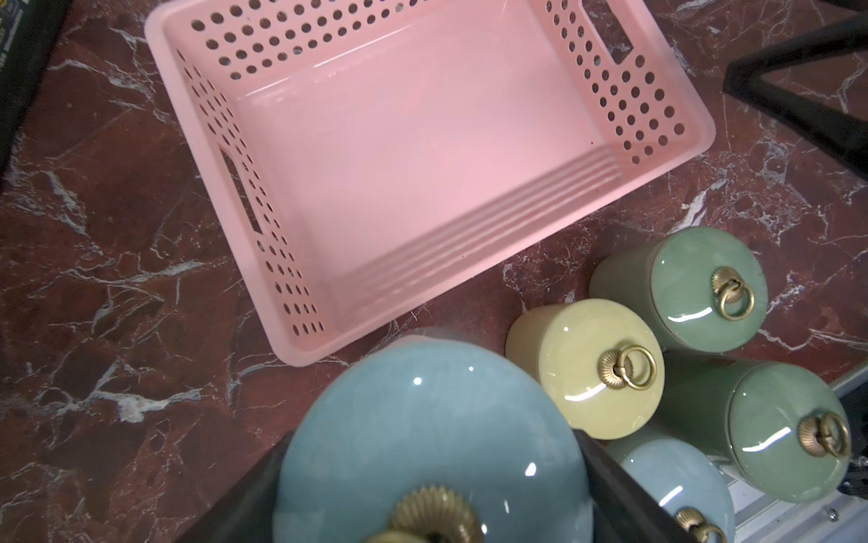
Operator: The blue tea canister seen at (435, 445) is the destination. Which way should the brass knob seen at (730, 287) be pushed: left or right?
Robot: Left.
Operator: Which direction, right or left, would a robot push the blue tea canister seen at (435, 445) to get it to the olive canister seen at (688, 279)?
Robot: Right.
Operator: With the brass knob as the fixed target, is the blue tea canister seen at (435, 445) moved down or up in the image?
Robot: Up.
